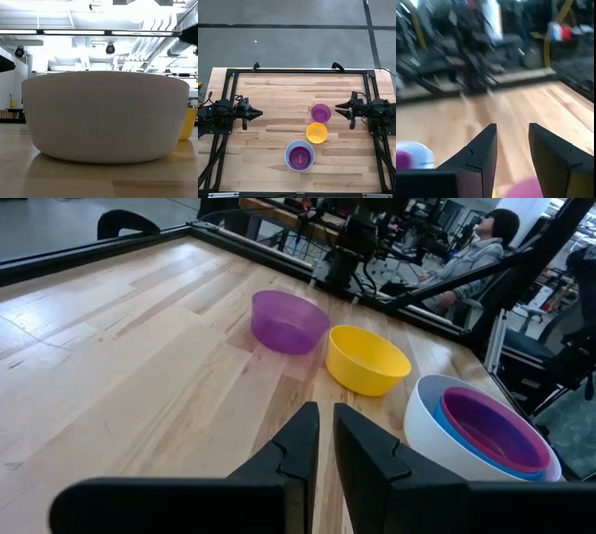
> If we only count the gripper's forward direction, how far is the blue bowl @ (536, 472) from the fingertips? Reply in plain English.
14.3 centimetres or so.
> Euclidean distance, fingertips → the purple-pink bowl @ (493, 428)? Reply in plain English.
approx 36.3 centimetres
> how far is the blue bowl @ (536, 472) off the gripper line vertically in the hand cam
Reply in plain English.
13.7 centimetres down relative to the gripper axis.
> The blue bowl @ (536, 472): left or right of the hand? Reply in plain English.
That's right.
